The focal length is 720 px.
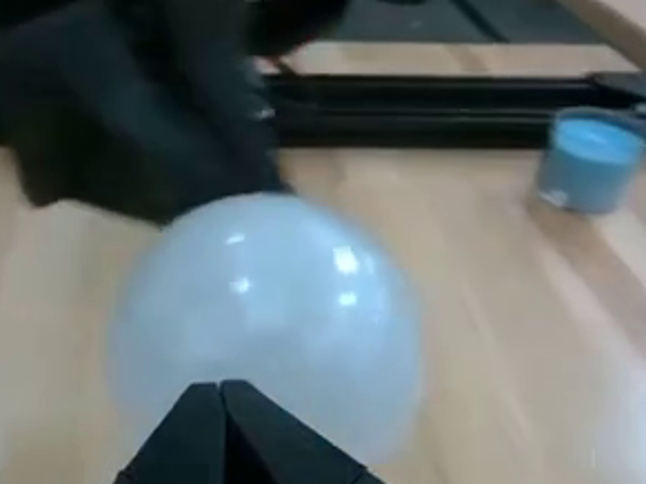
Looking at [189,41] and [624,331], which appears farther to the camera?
[624,331]

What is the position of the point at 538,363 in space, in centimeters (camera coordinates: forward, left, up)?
(34.2, -9.3, -5.4)

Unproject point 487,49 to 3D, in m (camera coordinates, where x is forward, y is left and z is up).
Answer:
(0.654, -0.132, 0.159)

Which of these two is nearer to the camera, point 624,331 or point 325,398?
point 325,398

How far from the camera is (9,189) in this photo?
0.40 meters

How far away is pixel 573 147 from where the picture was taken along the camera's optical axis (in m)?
0.44

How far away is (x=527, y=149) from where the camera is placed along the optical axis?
510 mm

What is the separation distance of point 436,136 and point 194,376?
39.5 centimetres

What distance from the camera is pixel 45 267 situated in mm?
344

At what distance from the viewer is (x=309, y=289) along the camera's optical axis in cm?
12.6

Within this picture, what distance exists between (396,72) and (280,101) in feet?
0.49

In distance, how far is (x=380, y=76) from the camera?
0.53 metres

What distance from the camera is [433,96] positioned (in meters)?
0.53

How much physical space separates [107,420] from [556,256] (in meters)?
0.25

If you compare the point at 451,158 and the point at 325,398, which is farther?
the point at 451,158

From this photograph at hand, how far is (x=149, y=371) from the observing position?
0.407ft

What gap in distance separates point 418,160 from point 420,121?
0.03 m

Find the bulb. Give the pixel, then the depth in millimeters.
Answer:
(267,329), 123 millimeters
